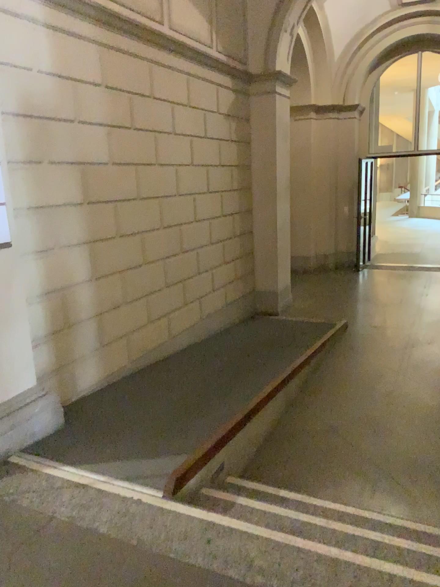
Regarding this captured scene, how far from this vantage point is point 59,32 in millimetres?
3250

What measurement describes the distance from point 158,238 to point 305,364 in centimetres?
177

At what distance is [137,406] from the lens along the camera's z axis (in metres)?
3.45

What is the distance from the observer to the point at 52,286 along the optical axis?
3.29m

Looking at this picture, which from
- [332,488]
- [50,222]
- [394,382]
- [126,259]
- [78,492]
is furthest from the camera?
[394,382]

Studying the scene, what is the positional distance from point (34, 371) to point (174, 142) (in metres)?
2.61

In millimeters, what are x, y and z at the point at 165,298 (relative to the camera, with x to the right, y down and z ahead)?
(-531, 60, 4633)

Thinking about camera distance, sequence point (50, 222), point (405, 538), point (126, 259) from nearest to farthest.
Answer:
point (405, 538), point (50, 222), point (126, 259)

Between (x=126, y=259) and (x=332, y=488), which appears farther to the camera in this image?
(x=126, y=259)

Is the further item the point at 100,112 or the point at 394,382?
the point at 394,382

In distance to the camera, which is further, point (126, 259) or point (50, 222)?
point (126, 259)

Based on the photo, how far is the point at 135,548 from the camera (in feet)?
6.64

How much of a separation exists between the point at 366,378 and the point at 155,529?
2.91 meters

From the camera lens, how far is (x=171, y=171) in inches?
182

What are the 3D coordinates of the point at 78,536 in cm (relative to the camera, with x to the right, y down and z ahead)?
(-62, 106, 211)

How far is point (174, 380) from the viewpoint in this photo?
3973 millimetres

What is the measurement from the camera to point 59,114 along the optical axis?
3275 mm

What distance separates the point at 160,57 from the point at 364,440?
3611 millimetres

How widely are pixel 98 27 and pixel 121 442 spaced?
2.93 meters

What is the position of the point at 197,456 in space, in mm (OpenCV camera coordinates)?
(-127, 876, 2600)

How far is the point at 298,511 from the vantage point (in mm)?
2457

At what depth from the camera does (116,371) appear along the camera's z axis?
4.03 m

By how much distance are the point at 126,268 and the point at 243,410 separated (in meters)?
1.59
